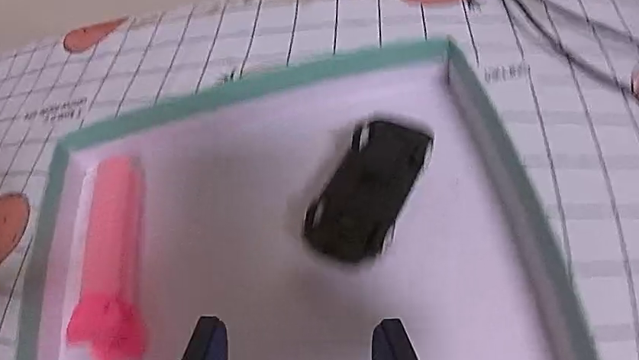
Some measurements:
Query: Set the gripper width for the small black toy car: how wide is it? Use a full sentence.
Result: The true width of the small black toy car is 3.2 centimeters.
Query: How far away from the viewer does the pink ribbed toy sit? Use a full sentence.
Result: The depth at the pink ribbed toy is 18.1 centimeters.
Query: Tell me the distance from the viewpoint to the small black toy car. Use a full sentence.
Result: Measured from the camera, the small black toy car is 18.4 centimeters away.
